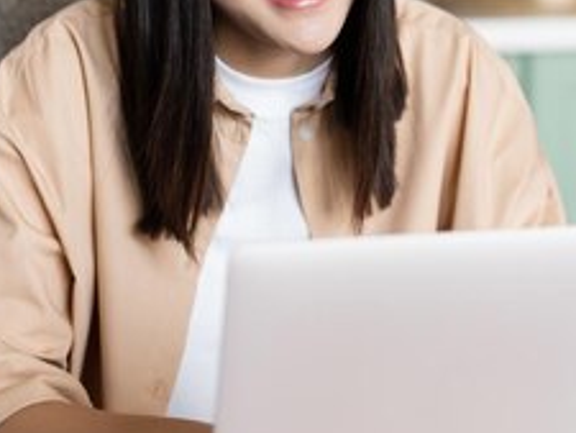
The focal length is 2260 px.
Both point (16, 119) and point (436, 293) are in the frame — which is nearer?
point (436, 293)

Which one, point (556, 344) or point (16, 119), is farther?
point (16, 119)

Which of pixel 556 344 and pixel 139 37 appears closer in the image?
pixel 556 344

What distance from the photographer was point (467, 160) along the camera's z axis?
196cm

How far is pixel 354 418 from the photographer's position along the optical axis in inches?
50.7

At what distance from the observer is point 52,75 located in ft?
6.12

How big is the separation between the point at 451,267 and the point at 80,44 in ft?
2.31

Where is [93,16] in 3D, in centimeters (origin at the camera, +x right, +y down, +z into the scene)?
(-16, -17, 191)

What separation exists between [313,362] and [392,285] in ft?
0.20

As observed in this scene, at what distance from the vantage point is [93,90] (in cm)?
187

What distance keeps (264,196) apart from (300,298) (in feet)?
2.21

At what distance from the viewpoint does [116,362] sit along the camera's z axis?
6.20 ft

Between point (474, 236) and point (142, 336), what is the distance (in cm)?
66

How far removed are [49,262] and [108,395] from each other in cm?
15

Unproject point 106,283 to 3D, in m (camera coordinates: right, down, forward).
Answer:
(-0.15, 0.05, 1.87)

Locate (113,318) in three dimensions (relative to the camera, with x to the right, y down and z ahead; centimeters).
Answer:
(-14, 8, 188)

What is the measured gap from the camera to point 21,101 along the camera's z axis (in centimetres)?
187

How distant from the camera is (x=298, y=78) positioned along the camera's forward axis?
191cm

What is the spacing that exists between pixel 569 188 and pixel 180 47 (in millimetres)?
1596

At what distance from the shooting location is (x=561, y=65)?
333cm

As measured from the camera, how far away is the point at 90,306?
6.22ft
